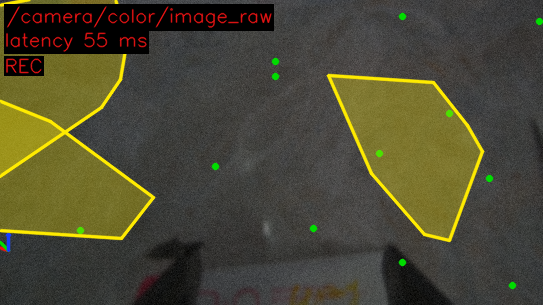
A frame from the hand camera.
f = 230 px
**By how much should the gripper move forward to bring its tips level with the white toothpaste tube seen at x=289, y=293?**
2.2 centimeters

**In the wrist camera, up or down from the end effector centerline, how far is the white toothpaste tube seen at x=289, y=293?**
down: 7.0 centimeters

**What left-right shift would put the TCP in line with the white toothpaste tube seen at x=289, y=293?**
left: 0.4 centimeters

